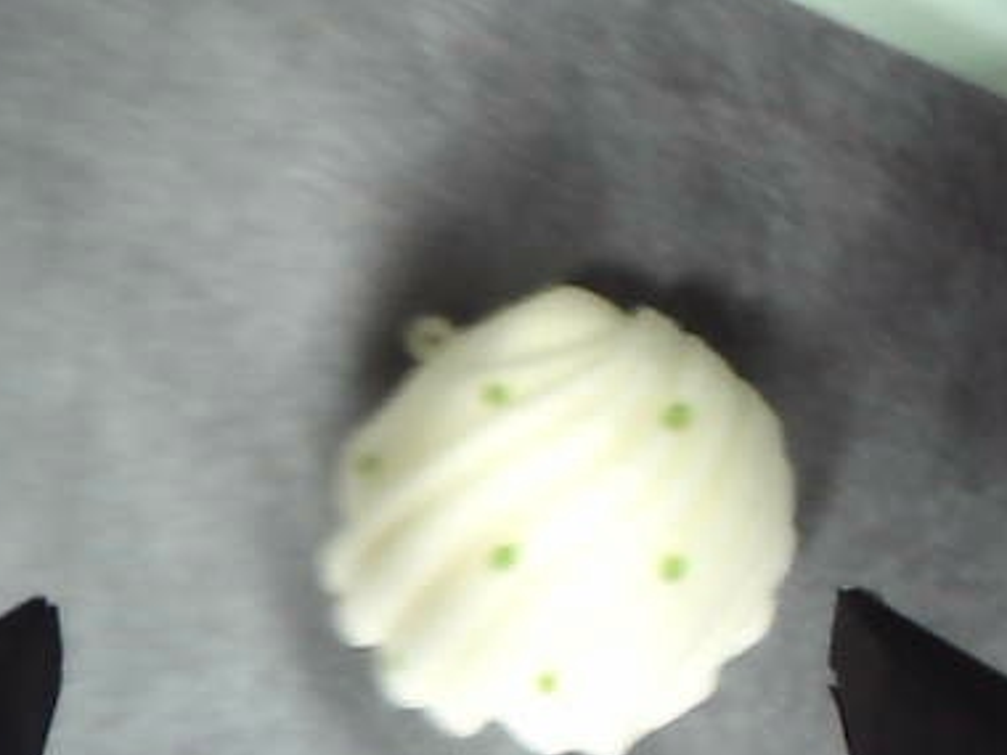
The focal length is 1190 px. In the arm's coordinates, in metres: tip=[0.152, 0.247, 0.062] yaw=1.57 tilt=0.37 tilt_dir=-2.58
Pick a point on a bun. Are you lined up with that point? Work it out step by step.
Bun: pixel (565, 515)
Where the gripper would land: (478, 598)
Gap right in the picture ≈ 0.010 m
Gap up in the picture ≈ 0.011 m
Picture right, in the arm's axes = (cos(yaw), sin(yaw)) = (cos(1.57), sin(1.57)) = (0.001, 1.000)
Picture up, in the arm's axes = (-sin(yaw), cos(yaw)) = (-1.000, 0.001)
Move = gap right × picture right + gap up × picture up = 0.010 × (0.001, 1.000) + 0.011 × (-1.000, 0.001) = (-0.011, 0.010) m
Target = tip + move = (0.152, 0.247) + (-0.011, 0.010) = (0.141, 0.257) m
Distance to move = √((-0.011)² + 0.010²) = 0.015 m
Lined up (within 0.02 m)? 0.015 < 0.02, so yes
